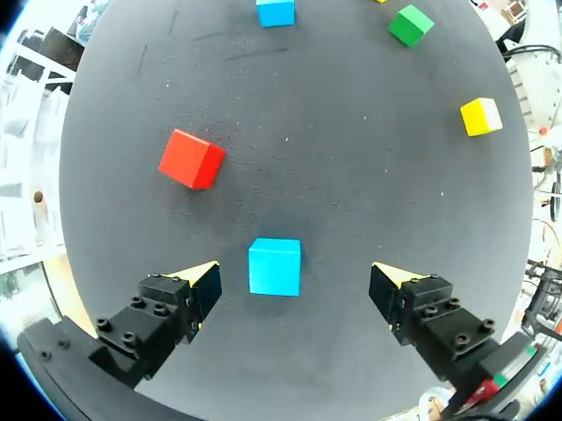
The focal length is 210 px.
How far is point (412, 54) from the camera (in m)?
0.143
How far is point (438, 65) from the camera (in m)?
0.143
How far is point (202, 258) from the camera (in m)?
0.144
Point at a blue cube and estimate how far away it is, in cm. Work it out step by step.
Pixel: (274, 267)
Edges: (248, 267), (301, 267)
Size in the image = 301 - 248 = 53 px
Real size ≈ 3.1 cm
Depth = focal length × real size / size in the image = 210 × 3.1 / 53 = 12.3 cm
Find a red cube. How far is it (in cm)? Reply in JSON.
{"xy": [191, 160], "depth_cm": 11.6}
